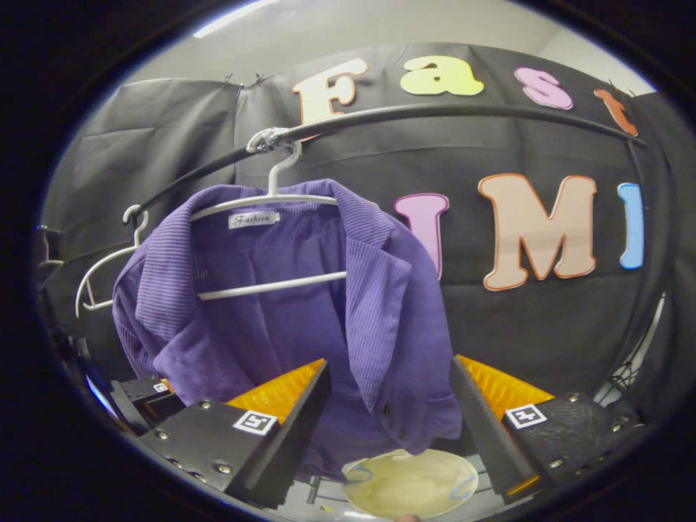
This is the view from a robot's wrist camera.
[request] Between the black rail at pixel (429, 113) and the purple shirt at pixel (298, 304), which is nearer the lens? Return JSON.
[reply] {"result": "black rail"}
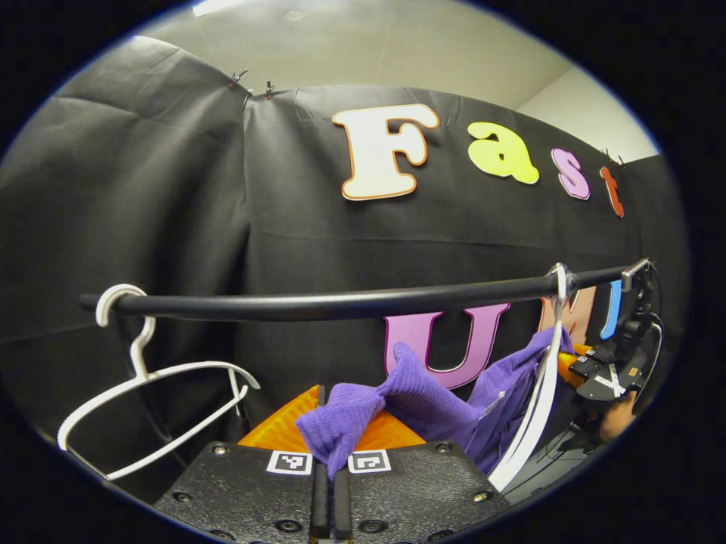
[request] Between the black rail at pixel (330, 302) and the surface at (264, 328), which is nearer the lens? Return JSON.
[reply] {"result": "black rail at pixel (330, 302)"}
